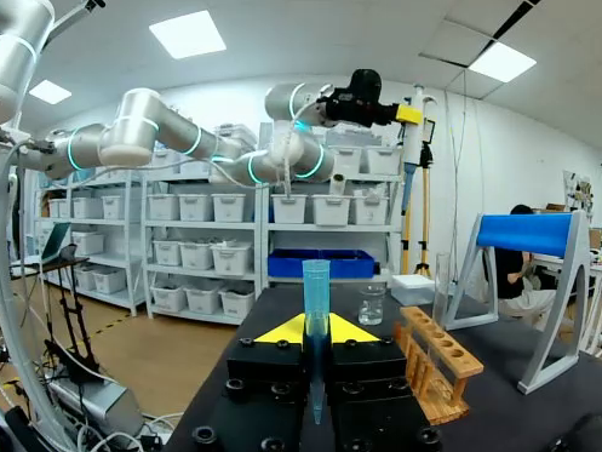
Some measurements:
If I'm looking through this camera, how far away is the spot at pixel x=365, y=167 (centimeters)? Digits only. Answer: 208.7
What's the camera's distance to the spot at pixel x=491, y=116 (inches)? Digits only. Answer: 95.4
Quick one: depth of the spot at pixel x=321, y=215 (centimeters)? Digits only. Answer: 197.4
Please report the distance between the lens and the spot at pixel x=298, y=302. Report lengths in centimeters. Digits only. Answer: 75.2
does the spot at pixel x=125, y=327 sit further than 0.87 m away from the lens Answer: yes
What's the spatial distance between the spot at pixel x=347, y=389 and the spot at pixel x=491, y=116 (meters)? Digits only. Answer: 3.699
